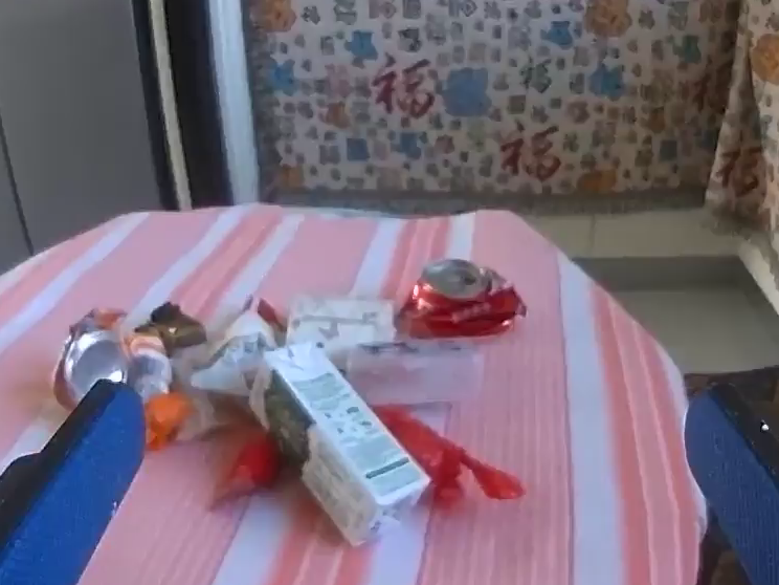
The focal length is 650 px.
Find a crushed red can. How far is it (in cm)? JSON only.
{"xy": [460, 297], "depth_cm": 48.1}
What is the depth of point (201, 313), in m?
0.540
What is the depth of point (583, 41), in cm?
112.8
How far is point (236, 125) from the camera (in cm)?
121.9
